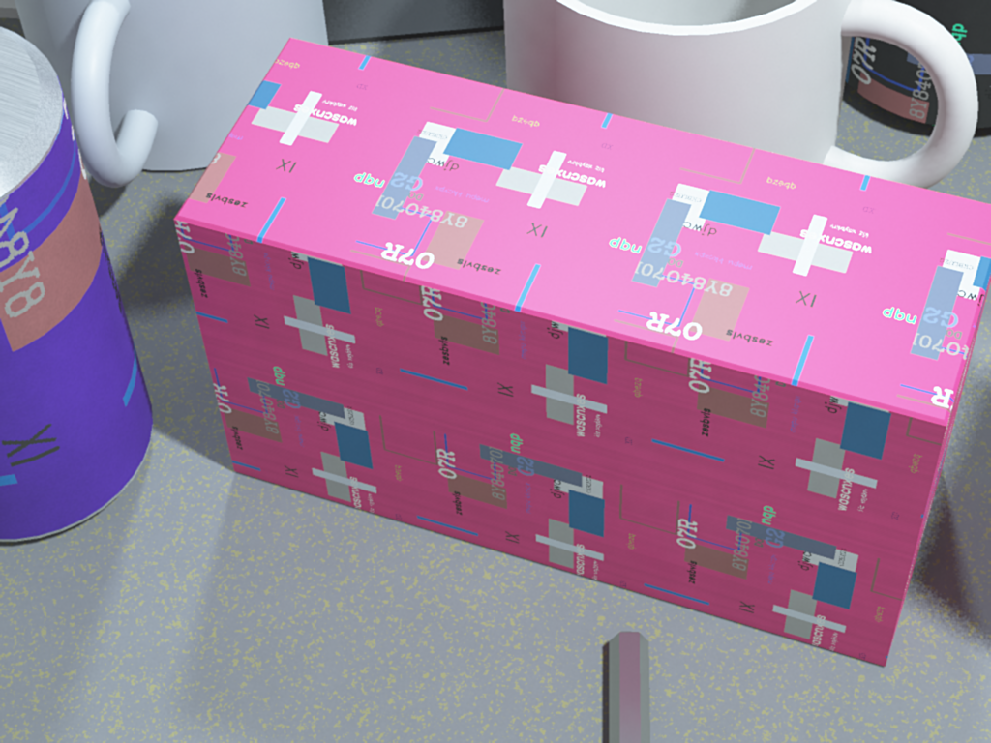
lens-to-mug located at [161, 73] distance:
53.5 cm
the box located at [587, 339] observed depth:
40.3 cm
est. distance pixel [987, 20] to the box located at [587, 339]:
18.9 cm
